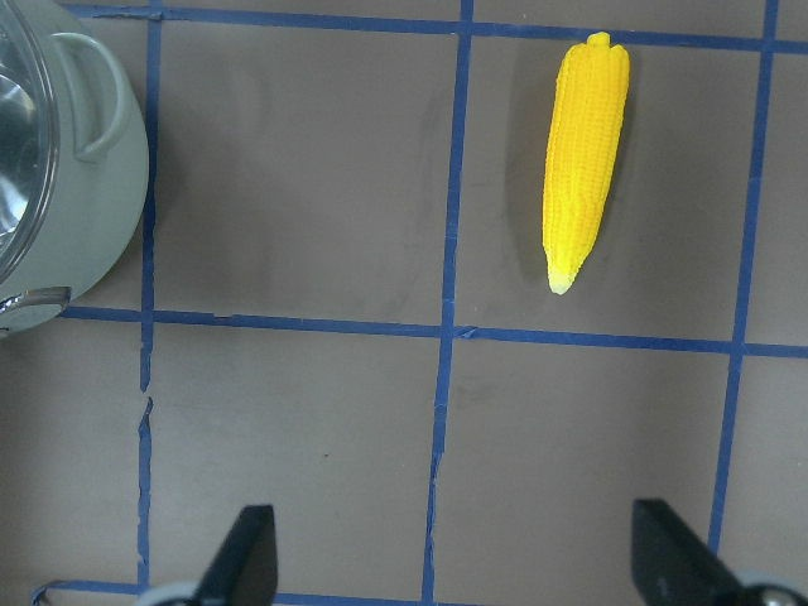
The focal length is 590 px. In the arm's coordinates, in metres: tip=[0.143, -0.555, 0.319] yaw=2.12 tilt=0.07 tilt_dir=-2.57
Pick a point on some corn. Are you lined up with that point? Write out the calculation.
Corn: at (594, 76)
Going straight down, the gripper lands at: (425, 363)
Error right in the image ~ 0.120 m
Error up in the image ~ 0.206 m
Image right, in the arm's axes = (cos(yaw), sin(yaw)) = (cos(2.12), sin(2.12)) = (-0.522, 0.853)
Image up, in the arm's axes = (-sin(yaw), cos(yaw)) = (-0.853, -0.522)
Move = error right * image right + error up * image up = 0.120 * (-0.522, 0.853) + 0.206 * (-0.853, -0.522) = (-0.238, -0.005) m
New position = tip + move = (0.143, -0.555) + (-0.238, -0.005) = (-0.095, -0.560) m
Length of the move = sqrt((-0.238)**2 + (-0.005)**2) = 0.238 m
Lined up (within 0.02 m)? 0.238 >= 0.02, so no
